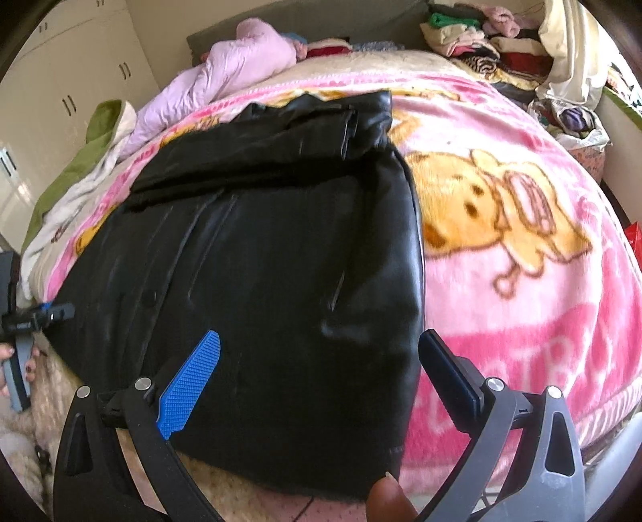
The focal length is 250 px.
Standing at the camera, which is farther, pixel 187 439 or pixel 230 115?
pixel 230 115

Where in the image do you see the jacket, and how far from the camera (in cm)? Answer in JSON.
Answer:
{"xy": [272, 257], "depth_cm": 18.8}

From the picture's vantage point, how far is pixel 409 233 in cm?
15.4

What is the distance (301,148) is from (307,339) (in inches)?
7.63

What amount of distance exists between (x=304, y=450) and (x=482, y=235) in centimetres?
20.1

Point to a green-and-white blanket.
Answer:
(80, 161)

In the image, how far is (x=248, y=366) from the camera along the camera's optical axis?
13.9 centimetres

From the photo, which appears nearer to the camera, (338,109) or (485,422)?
(485,422)

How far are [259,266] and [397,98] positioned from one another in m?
0.408

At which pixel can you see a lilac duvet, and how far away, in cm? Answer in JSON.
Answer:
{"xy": [225, 76], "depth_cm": 77.8}

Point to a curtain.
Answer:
(569, 44)

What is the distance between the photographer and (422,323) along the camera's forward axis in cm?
12.7

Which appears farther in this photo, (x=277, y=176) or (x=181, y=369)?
(x=277, y=176)

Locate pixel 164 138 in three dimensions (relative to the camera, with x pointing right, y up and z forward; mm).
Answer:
(-470, 378, 570)

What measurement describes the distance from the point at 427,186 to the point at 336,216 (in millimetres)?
95

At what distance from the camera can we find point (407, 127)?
0.997 ft

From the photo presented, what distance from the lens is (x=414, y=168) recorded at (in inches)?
8.91

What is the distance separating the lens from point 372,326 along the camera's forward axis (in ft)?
0.424

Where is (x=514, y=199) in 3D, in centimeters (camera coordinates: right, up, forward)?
(19.6, 6.4, 18.3)

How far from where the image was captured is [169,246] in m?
0.219

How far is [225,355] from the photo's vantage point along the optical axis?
14.6 centimetres
